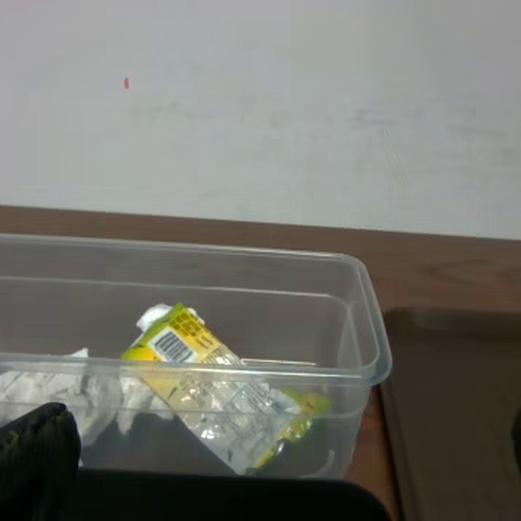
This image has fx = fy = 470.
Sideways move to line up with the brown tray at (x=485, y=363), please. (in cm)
right by 16.3 cm
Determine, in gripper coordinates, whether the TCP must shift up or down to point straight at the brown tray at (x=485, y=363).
down
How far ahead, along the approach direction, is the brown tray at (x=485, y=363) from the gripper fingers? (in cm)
25.0 cm
